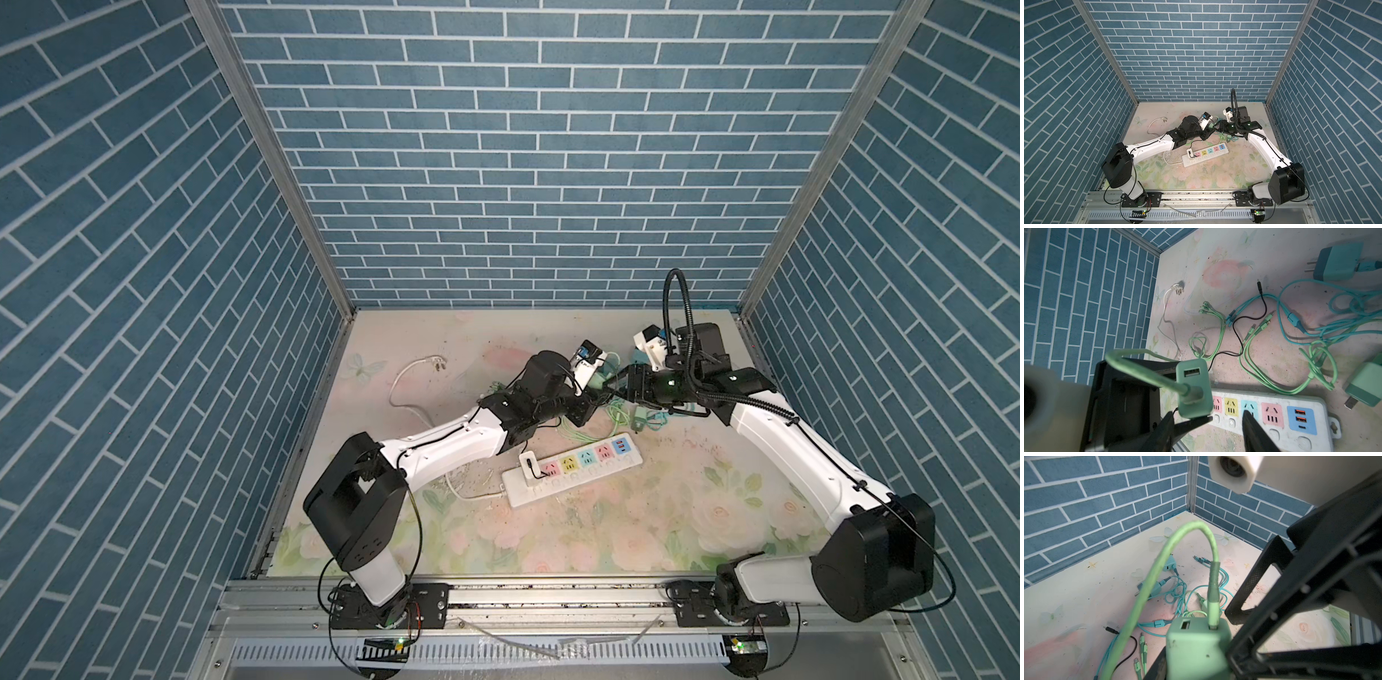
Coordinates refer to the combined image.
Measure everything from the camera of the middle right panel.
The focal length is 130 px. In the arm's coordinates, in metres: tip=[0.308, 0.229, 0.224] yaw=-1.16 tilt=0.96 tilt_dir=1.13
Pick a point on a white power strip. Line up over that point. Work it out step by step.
White power strip: at (1276, 414)
Where the gripper would land: (1278, 389)
Error right in the picture: about -0.002 m
Error up in the picture: about -0.037 m
Picture right, in the arm's axes = (cos(yaw), sin(yaw)) = (cos(-1.16), sin(-1.16)) = (0.399, -0.917)
Picture up, in the arm's axes = (-sin(yaw), cos(yaw)) = (0.917, 0.399)
Move = error right * picture right + error up * picture up = -0.002 * (0.399, -0.917) + (-0.037) * (0.917, 0.399) = (-0.035, -0.013) m
Target = tip + move = (0.308, 0.229) + (-0.035, -0.013) = (0.273, 0.216) m
Length of the move = sqrt((-0.035)^2 + (-0.013)^2) = 0.037 m
Lined up before the move (within 0.02 m)? 0.037 >= 0.02, so no
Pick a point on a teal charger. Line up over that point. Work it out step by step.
Teal charger: at (1337, 265)
Where the gripper would land: (1278, 389)
Error right in the picture: about 0.105 m
Error up in the picture: about 0.178 m
Picture right, in the arm's axes = (cos(yaw), sin(yaw)) = (cos(-1.16), sin(-1.16)) = (0.399, -0.917)
Picture up, in the arm's axes = (-sin(yaw), cos(yaw)) = (0.917, 0.399)
Move = error right * picture right + error up * picture up = 0.105 * (0.399, -0.917) + 0.178 * (0.917, 0.399) = (0.205, -0.025) m
Target = tip + move = (0.308, 0.229) + (0.205, -0.025) = (0.513, 0.204) m
Length of the move = sqrt(0.205^2 + (-0.025)^2) = 0.207 m
Lined up before the move (within 0.02 m)? 0.207 >= 0.02, so no
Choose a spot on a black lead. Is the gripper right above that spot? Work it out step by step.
Black lead: at (1239, 336)
Where the gripper would land: (1278, 389)
Error right in the picture: about -0.076 m
Error up in the picture: about 0.112 m
Picture right, in the arm's axes = (cos(yaw), sin(yaw)) = (cos(-1.16), sin(-1.16)) = (0.399, -0.917)
Picture up, in the arm's axes = (-sin(yaw), cos(yaw)) = (0.917, 0.399)
Move = error right * picture right + error up * picture up = -0.076 * (0.399, -0.917) + 0.112 * (0.917, 0.399) = (0.072, 0.114) m
Target = tip + move = (0.308, 0.229) + (0.072, 0.114) = (0.380, 0.343) m
Length of the move = sqrt(0.072^2 + 0.114^2) = 0.135 m
Lined up (within 0.02 m)? 0.135 >= 0.02, so no
